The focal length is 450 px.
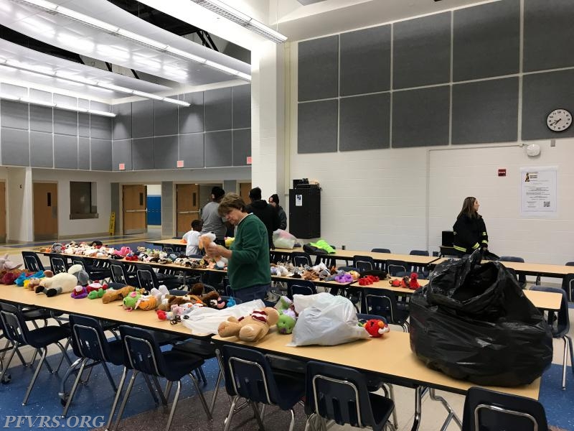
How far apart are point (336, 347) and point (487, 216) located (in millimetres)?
6511

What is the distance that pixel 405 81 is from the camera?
8961mm

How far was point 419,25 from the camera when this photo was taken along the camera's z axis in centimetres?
874

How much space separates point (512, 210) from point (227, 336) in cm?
685

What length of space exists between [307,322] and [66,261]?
5712mm

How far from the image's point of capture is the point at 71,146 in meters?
15.0

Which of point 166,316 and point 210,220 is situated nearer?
point 166,316

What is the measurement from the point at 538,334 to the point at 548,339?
9cm

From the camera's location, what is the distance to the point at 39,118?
14148 millimetres

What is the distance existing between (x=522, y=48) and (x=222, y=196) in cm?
579

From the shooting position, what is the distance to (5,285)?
4.69 metres

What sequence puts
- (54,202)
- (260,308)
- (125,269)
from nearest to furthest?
(260,308) → (125,269) → (54,202)

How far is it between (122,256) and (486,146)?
6590mm

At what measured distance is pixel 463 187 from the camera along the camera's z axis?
8.45m

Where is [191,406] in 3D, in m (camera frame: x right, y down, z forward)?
(-0.75, 1.50, 3.55)

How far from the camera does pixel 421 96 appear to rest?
8.80m

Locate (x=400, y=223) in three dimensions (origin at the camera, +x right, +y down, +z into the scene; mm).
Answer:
(2295, 152, 9109)

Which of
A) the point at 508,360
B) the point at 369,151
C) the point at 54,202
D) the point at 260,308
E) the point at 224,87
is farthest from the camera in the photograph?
the point at 54,202

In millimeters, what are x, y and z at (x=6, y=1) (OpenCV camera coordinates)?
(-4534, -3466, 7305)

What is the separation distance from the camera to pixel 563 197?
7.59 metres

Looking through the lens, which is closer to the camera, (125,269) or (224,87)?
(125,269)

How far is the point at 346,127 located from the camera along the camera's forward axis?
9672 millimetres

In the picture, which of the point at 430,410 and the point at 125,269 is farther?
the point at 125,269
